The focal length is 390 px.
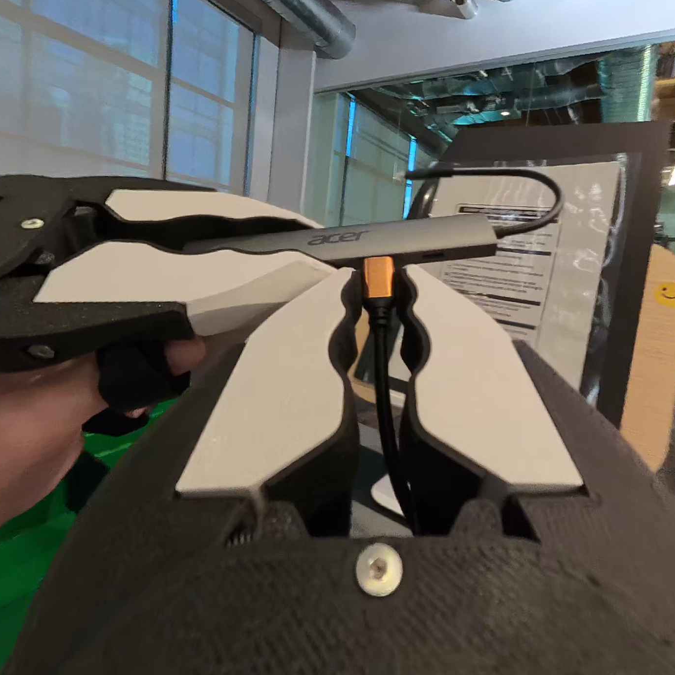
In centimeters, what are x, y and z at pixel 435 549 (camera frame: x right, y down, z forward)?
(1.4, 2.8, 5.5)

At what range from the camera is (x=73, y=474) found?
0.442m

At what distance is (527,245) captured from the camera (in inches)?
16.07

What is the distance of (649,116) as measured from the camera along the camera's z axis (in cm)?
371.1

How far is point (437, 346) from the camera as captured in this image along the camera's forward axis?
92 millimetres

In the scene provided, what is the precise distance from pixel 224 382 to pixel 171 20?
3.654 metres

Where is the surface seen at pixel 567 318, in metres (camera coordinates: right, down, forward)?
(0.235, -0.021, 0.374)

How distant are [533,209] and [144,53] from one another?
3.251 m

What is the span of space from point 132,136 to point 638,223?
3186 millimetres

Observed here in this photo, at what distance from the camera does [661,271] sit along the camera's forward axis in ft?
1.106

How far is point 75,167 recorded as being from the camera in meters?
2.542

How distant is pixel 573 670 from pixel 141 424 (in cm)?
21.0

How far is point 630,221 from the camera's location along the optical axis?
35.1cm

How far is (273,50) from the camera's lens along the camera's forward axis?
10.770 feet

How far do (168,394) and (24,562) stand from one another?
1.192 ft

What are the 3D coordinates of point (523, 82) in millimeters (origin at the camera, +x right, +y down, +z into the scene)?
(1686, -2328, 3144)

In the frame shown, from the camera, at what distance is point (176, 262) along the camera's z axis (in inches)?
5.32

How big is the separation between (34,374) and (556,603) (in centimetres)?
15.7
